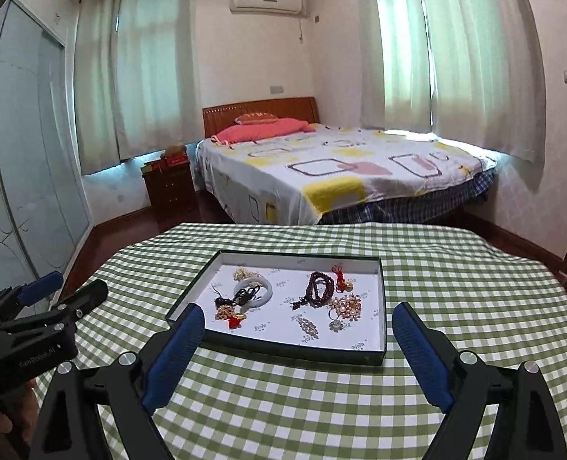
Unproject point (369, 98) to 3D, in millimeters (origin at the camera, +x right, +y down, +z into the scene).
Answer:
(753, -1190, 1954)

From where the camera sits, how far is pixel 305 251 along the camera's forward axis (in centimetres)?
54.0

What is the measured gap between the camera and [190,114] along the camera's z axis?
7.247 feet

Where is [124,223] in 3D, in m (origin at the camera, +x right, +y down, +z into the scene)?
(-1.700, -0.085, 2.305)

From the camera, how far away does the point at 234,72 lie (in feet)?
7.68

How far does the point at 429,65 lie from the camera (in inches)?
53.12

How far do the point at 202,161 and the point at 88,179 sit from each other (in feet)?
4.34

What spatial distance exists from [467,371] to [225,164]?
1.54 m

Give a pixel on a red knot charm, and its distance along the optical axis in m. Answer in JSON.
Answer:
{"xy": [236, 322], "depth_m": 0.382}

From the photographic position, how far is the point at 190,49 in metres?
1.91

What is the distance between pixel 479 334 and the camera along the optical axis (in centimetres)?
27.7

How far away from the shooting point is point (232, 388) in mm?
276

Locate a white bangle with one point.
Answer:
[268,293]

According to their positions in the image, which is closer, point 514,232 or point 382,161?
point 382,161

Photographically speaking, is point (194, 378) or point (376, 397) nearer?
point (376, 397)

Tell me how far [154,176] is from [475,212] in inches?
103.93

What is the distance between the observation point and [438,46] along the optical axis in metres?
1.17

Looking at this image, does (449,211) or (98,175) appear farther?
(98,175)

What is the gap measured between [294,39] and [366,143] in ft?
6.75
